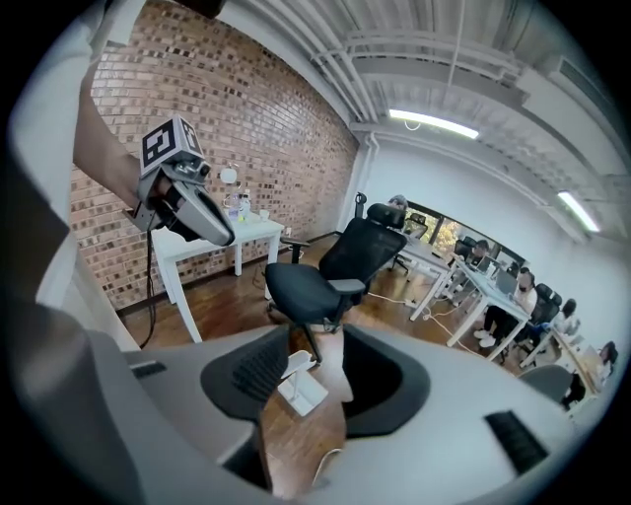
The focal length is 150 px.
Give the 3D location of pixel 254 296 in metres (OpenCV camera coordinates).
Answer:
(-0.593, 0.457, 1.381)

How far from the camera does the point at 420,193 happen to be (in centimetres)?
270.6

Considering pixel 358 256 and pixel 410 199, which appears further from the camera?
pixel 410 199

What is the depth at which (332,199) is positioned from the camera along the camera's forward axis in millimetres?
2993

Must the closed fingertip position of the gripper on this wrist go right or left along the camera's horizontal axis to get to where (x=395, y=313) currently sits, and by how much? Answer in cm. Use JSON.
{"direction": "right", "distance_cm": 98.7}

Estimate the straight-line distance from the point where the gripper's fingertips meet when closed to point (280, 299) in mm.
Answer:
706

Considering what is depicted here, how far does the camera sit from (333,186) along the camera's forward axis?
282.8 centimetres

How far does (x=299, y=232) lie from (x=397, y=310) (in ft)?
6.10

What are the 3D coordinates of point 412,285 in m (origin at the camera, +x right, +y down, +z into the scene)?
(1.732, 0.619, 2.304)

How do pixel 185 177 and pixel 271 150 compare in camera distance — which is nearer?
pixel 185 177

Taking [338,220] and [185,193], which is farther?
[338,220]

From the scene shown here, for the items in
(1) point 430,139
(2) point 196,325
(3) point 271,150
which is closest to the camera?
(2) point 196,325

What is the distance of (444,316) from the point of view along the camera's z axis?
1.63 meters

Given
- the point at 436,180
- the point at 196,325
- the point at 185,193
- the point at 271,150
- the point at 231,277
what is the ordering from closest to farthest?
the point at 185,193
the point at 196,325
the point at 271,150
the point at 231,277
the point at 436,180

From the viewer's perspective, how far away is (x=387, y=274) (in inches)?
97.82

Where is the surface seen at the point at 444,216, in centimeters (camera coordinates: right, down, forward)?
(280.9, -73.8, 256.7)

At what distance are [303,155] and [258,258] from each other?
59.41 inches

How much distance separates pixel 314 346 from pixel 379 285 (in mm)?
1516

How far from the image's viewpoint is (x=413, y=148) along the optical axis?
252.2 centimetres

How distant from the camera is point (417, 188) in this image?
8.910 ft

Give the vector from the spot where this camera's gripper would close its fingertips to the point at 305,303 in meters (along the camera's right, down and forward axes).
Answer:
(-0.041, 0.218, 0.628)

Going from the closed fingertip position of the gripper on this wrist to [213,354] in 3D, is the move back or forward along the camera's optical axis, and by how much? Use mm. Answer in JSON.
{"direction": "back", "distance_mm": 54}

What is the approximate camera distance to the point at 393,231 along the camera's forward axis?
0.98 meters

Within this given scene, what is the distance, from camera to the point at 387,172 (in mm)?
2956

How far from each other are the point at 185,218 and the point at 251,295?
4.599 ft

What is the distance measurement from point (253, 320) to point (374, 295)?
4.859 ft

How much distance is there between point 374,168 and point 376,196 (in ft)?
2.27
